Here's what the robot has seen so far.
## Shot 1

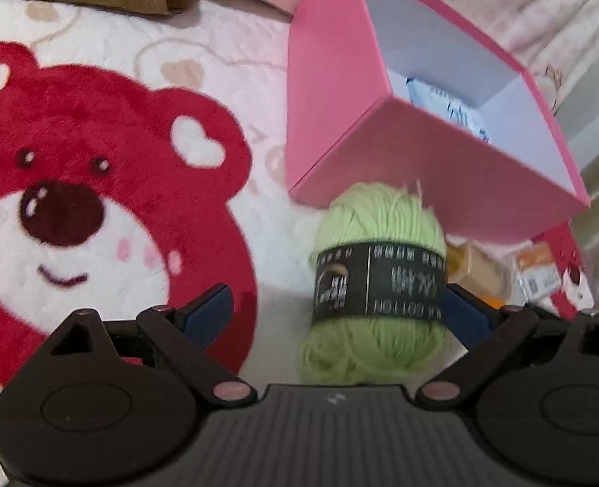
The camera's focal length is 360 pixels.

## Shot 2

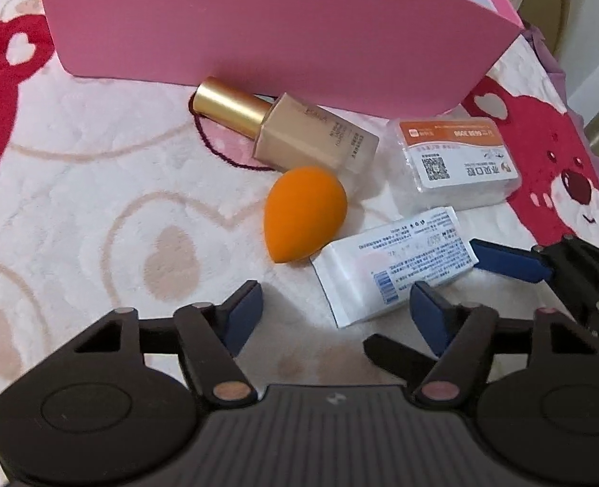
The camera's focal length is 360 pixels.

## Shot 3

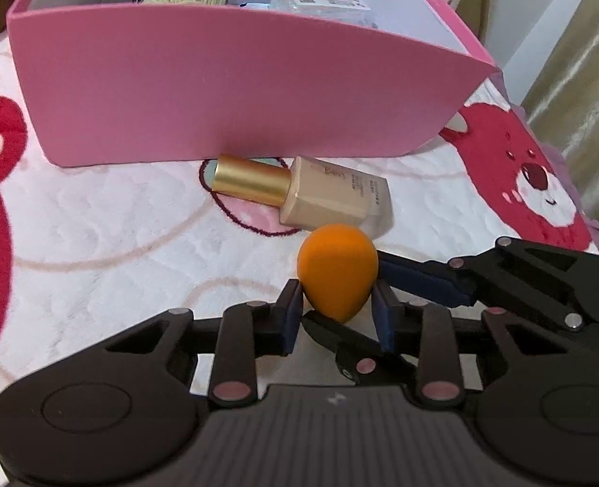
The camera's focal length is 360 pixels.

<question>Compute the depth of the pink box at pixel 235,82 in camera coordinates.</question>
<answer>0.163 metres.</answer>
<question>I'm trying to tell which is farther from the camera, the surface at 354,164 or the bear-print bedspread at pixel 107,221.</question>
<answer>The surface at 354,164.</answer>
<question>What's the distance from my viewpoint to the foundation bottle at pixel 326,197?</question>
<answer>0.202 metres.</answer>
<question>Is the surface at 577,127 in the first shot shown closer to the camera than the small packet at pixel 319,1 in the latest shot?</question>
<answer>No.</answer>
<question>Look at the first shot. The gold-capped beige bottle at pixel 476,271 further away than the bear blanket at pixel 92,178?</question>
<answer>Yes.</answer>
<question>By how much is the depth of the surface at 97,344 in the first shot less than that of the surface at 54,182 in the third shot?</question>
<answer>0.101 metres.</answer>
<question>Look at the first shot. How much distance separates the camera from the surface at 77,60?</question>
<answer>0.182 metres.</answer>
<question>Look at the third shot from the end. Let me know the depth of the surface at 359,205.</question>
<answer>0.188 metres.</answer>
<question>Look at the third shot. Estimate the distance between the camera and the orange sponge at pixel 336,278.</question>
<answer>0.152 metres.</answer>
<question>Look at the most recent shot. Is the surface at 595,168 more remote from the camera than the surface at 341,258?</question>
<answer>Yes.</answer>
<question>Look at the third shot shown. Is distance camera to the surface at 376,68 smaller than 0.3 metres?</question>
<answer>Yes.</answer>
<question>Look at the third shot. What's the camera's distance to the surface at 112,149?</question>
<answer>0.182 metres.</answer>
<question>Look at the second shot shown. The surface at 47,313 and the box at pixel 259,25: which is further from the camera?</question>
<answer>The box at pixel 259,25.</answer>
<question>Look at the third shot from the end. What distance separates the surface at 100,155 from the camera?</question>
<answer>0.172 metres.</answer>
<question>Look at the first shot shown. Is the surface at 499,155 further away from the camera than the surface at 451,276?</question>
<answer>No.</answer>
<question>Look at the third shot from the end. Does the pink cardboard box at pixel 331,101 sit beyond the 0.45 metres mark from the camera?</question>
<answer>No.</answer>
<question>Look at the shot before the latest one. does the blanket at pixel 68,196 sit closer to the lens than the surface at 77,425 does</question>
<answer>No.</answer>
